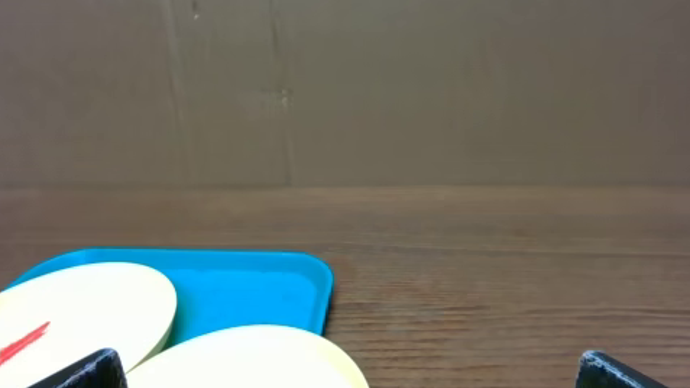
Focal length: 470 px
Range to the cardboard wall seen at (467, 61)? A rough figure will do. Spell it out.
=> Five hundred sixty-nine millimetres
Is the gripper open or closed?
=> The gripper is open.
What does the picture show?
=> It shows a gripper's view of a wooden surface with a blue tray and two pale rounded objects, in front of a plain brownish-grey panel.
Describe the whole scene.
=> A blue tray with rounded corners sits on a brown wood-grain surface, with two pale, round-edged objects in front of it, one of which has a red mark. Dark gripper tips show at the bottom edge on the left and right. A plain brownish-grey panel fills the background.
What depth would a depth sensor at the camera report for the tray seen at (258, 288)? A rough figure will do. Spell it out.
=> Four hundred thirty millimetres
